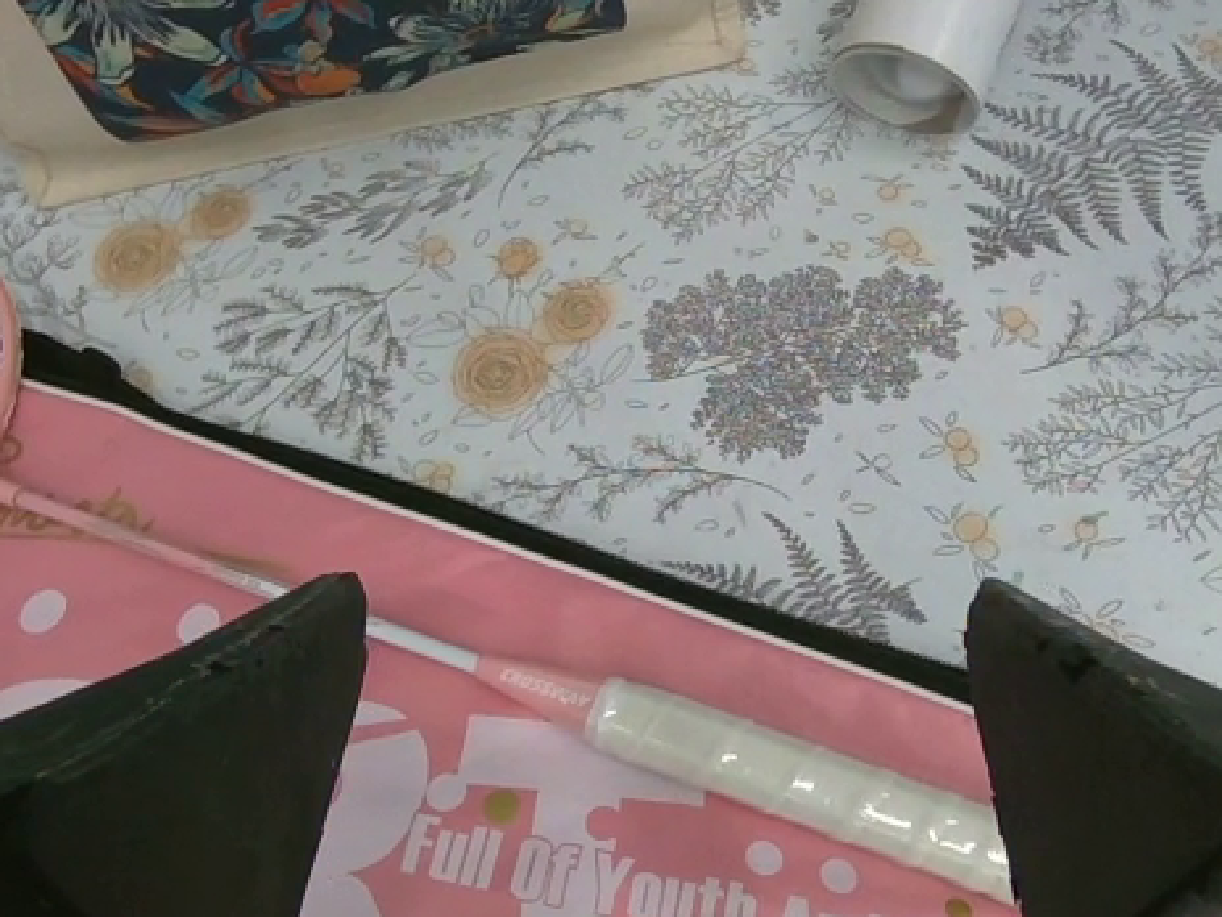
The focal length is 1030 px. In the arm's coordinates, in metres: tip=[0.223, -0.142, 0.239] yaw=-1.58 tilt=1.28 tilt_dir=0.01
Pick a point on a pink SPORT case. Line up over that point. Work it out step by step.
Pink SPORT case: at (538, 910)
Going straight down, the gripper lands at: (699, 775)
Error right in the image ≈ -0.051 m
Error up in the image ≈ -0.040 m
Image right, in the arm's axes = (cos(yaw), sin(yaw)) = (cos(-1.58), sin(-1.58)) = (-0.009, -1.000)
Image up, in the arm's axes = (-sin(yaw), cos(yaw)) = (1.000, -0.009)
Move = error right × image right + error up × image up = -0.051 × (-0.009, -1.000) + (-0.040) × (1.000, -0.009) = (-0.040, 0.051) m
Goal = tip + move = (0.223, -0.142) + (-0.040, 0.051) = (0.183, -0.091) m
Distance to move = √((-0.040)² + 0.051²) = 0.065 m
Lined up before the move (within 0.02 m)? 0.065 ≥ 0.02, so no
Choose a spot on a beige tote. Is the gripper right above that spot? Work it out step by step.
Beige tote: at (132, 6)
Going straight down, the gripper lands at: (699, 775)
Error right in the image ≈ -0.204 m
Error up in the image ≈ 0.259 m
Image right, in the arm's axes = (cos(yaw), sin(yaw)) = (cos(-1.58), sin(-1.58)) = (-0.009, -1.000)
Image up, in the arm's axes = (-sin(yaw), cos(yaw)) = (1.000, -0.009)
Move = error right × image right + error up × image up = -0.204 × (-0.009, -1.000) + 0.259 × (1.000, -0.009) = (0.261, 0.202) m
Goal = tip + move = (0.223, -0.142) + (0.261, 0.202) = (0.484, 0.060) m
Distance to move = √(0.261² + 0.202²) = 0.330 m
Lined up (within 0.02 m)? 0.330 ≥ 0.02, so no
